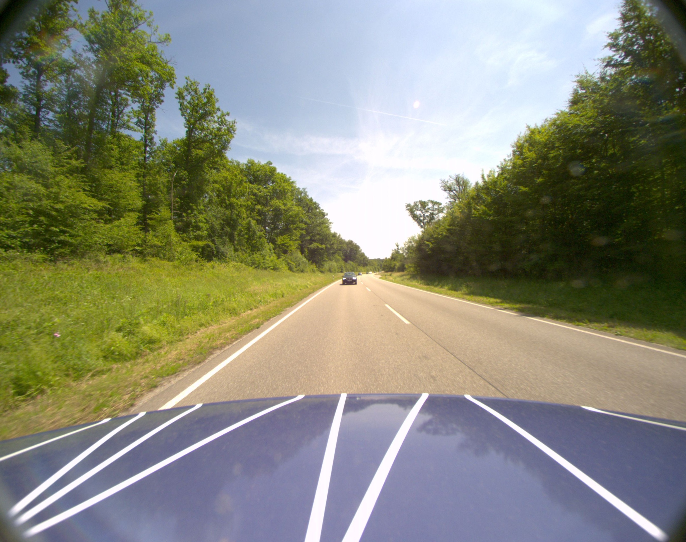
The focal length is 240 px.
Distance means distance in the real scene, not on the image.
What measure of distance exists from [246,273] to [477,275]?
77.4 feet

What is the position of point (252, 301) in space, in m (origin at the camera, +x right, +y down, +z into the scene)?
(-4.56, 1.39, 12.01)

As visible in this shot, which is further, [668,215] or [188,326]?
[668,215]

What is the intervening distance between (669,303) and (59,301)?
18261 millimetres

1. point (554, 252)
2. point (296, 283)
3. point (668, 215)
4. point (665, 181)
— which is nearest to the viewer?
point (668, 215)

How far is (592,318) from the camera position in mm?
8023

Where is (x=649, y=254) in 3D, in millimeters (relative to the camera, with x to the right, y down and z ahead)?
(13681, -876, 10796)

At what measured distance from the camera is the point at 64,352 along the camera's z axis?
4.37 meters

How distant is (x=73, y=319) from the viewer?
20.1ft

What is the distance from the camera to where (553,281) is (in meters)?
14.9

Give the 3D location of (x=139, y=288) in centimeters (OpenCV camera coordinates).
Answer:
(-840, 59, 991)

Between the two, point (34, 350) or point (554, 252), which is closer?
point (34, 350)

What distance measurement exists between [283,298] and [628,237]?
19.9 meters

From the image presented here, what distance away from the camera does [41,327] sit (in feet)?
17.5

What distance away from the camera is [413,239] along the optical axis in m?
46.5

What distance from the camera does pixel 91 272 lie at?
32.1 feet

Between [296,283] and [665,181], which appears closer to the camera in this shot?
[665,181]

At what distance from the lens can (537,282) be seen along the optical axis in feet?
50.6

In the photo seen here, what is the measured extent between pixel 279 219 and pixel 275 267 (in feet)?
81.4

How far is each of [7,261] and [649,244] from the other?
24.5m

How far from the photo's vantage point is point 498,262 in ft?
73.2

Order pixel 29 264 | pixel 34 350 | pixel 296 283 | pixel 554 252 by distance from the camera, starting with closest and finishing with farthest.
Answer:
pixel 34 350, pixel 29 264, pixel 554 252, pixel 296 283

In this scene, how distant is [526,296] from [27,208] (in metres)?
21.1
